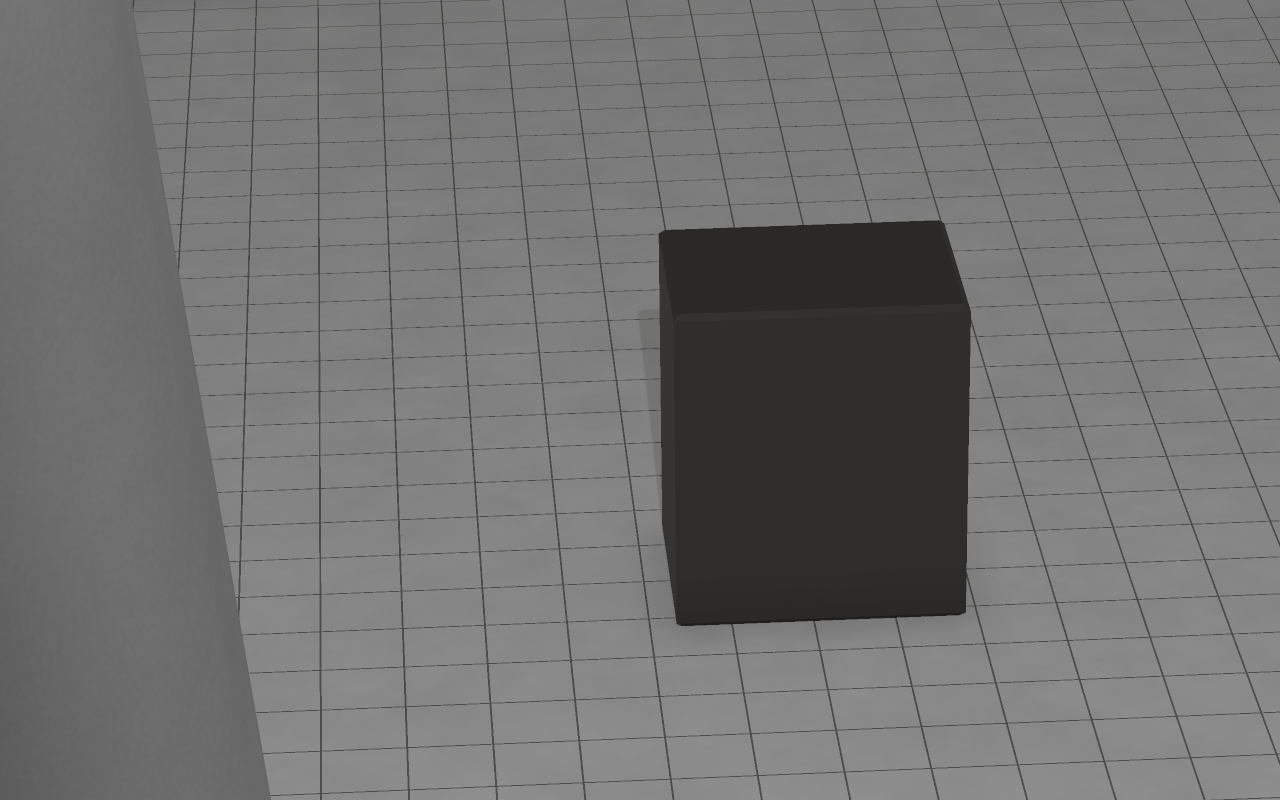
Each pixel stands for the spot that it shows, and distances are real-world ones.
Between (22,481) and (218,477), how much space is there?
289.6cm

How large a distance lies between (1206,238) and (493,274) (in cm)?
55.9

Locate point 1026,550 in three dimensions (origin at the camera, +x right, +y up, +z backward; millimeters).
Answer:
(264, -103, -3342)

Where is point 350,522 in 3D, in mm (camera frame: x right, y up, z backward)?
(-201, -85, -3394)

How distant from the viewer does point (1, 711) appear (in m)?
0.587

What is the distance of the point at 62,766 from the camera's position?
594 millimetres

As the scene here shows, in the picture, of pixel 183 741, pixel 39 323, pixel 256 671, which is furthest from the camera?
pixel 256 671

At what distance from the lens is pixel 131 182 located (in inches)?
22.81

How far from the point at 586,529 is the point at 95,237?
9.213 feet

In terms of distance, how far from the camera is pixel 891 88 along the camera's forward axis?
4.132 metres

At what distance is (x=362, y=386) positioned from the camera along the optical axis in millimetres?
3599

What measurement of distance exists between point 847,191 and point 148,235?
3354 millimetres

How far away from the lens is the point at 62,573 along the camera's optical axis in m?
0.584

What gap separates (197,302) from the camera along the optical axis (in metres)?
3.743

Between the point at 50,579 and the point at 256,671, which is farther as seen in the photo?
the point at 256,671

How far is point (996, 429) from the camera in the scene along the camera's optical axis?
3518 millimetres

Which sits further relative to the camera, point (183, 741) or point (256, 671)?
point (256, 671)

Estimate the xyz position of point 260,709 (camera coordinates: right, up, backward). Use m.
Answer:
(-0.244, -0.199, -3.150)

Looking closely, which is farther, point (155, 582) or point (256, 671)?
point (256, 671)

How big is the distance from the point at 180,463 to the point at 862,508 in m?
2.625

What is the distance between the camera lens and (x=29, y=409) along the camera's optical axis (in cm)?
57.3

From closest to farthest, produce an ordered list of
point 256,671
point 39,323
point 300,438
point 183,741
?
point 39,323, point 183,741, point 256,671, point 300,438

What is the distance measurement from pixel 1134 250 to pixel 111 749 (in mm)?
3248
